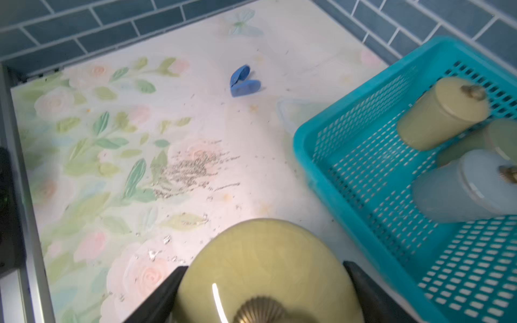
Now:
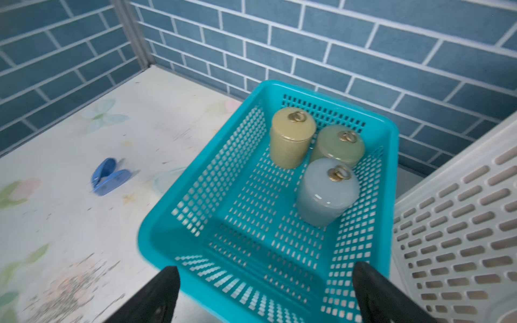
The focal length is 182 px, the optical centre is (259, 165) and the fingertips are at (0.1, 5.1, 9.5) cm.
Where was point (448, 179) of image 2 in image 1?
out of view
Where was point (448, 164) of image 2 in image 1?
out of view
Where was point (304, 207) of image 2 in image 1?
[426, 192]
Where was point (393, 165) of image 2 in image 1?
out of view
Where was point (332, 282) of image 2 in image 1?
[437, 275]
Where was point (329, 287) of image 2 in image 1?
[432, 277]
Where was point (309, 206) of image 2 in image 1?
[436, 194]
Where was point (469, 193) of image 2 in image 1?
out of view
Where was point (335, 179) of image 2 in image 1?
[507, 179]
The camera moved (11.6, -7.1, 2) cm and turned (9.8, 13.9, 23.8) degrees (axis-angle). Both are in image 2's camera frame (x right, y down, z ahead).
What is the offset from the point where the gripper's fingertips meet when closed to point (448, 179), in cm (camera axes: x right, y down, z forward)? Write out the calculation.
In image 1: out of view, so can't triangulate
Depth ≈ 21.9 cm
Right of the camera ≈ 22.9 cm
Down from the camera ≈ 1.6 cm
From the fingertips = (right, down, depth) - fingertips = (22.9, 1.6, 21.9) - (0.1, 5.1, 9.5) = (22.8, -3.5, 12.4) cm
If I closed now, would that point be between the fingertips? no
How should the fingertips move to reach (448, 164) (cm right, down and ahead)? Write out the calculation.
In image 1: out of view, so can't triangulate
Depth ≈ 21.6 cm
Right of the camera ≈ 22.6 cm
Down from the camera ≈ -0.2 cm
From the fingertips = (right, down, depth) - fingertips = (22.6, -0.2, 21.6) - (0.1, 5.1, 9.5) = (22.5, -5.3, 12.1) cm
If I closed now, would that point be between the fingertips? no
